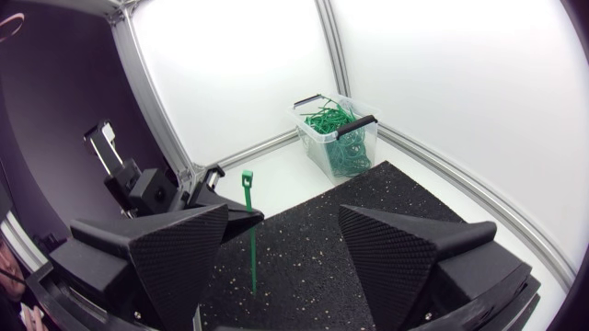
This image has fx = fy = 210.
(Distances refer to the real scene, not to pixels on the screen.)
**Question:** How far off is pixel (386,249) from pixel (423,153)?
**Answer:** 57.6 centimeters.

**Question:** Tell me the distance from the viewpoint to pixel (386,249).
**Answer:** 6.1 centimeters.

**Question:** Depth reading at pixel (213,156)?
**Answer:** 81.5 centimeters.

